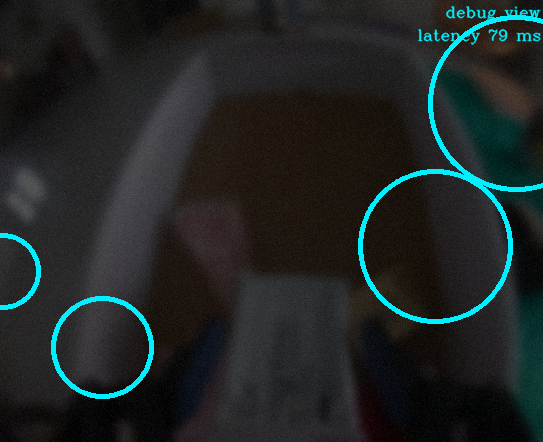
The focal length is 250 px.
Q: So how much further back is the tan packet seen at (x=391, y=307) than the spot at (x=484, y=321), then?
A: Roughly 6.6 cm
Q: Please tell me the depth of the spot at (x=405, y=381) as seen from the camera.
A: Roughly 5.8 cm
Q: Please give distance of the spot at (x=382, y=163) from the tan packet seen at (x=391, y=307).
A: Roughly 17.0 cm
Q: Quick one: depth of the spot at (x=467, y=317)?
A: Roughly 14.5 cm
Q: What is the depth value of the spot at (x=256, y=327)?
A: Roughly 11.5 cm
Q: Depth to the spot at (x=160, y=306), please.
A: Roughly 22.6 cm
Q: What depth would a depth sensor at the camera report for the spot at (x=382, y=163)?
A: Roughly 27.8 cm
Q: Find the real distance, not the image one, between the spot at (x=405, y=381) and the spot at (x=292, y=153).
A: Roughly 27.5 cm
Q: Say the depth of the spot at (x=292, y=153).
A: Roughly 30.1 cm
